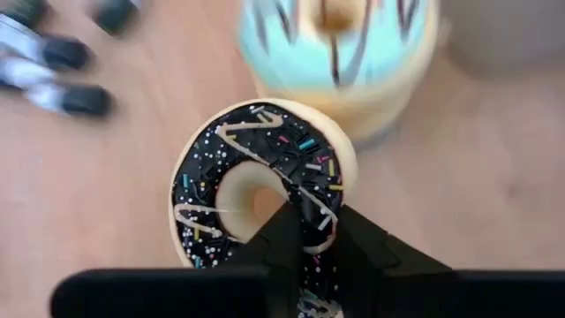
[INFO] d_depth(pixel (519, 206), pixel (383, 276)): 10.2 centimeters
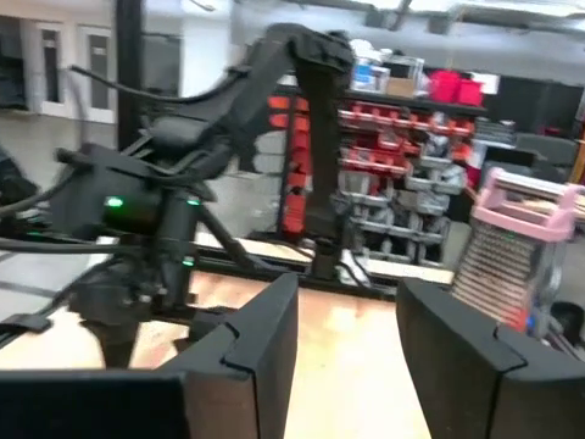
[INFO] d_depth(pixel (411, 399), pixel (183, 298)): 9.0 centimeters
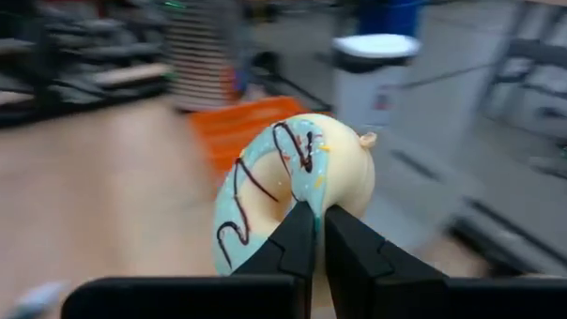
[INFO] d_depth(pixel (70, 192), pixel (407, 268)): 32.0 centimeters
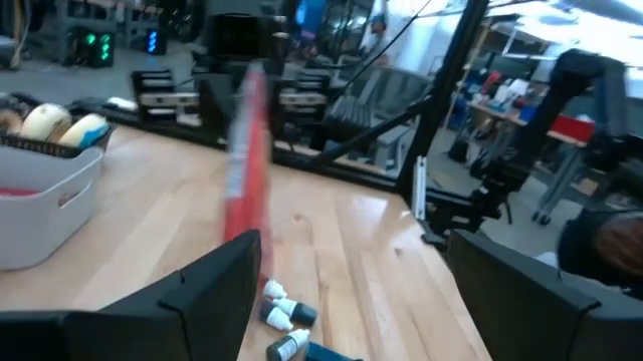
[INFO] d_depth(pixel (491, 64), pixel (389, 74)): 227.8 centimeters
